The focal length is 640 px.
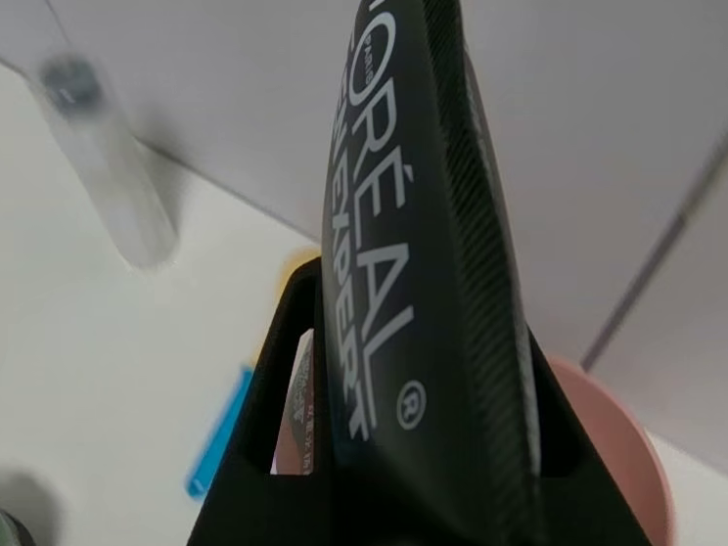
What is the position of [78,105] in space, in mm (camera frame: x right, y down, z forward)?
(-147, -86, 323)

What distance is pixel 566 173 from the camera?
272 millimetres

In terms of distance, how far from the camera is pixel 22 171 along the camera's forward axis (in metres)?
0.49

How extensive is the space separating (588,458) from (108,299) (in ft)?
1.30

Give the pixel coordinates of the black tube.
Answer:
(424, 340)

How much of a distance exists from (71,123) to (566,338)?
29.1cm

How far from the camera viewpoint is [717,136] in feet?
0.73

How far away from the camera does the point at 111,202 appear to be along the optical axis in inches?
14.95

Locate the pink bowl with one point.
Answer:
[618,455]

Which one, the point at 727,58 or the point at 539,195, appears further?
the point at 539,195

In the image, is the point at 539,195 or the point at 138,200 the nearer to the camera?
the point at 539,195

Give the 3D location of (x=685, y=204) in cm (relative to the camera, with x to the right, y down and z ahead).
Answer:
(12.2, -2.6, 24.8)

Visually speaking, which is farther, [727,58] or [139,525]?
[139,525]

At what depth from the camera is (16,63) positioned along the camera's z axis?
0.54 meters

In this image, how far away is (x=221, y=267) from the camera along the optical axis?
43.9 centimetres

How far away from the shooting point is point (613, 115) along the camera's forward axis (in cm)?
23.9

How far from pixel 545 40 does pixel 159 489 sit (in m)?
0.30

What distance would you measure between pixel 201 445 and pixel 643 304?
0.822 feet

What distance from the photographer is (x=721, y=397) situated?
0.32 meters
